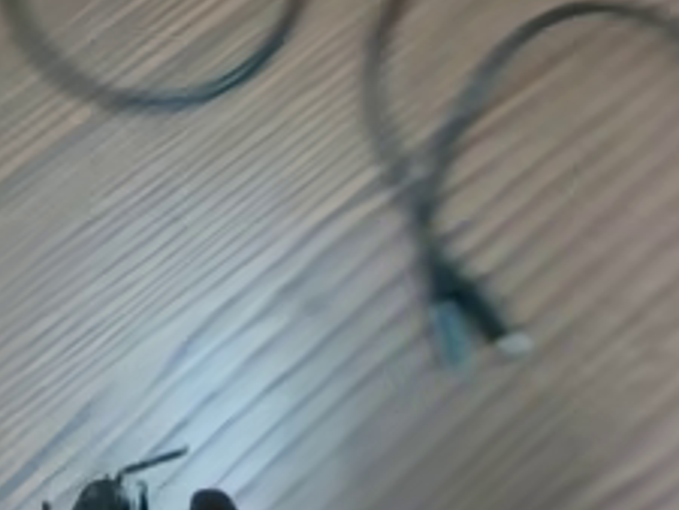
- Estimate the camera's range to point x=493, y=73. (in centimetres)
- roughly 37.0 cm
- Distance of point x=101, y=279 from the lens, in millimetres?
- roughly 354 mm
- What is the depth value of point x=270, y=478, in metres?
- roughly 0.341 m
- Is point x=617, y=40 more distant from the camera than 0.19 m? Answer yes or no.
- yes
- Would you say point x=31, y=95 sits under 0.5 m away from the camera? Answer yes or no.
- yes
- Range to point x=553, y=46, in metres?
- roughly 0.372 m
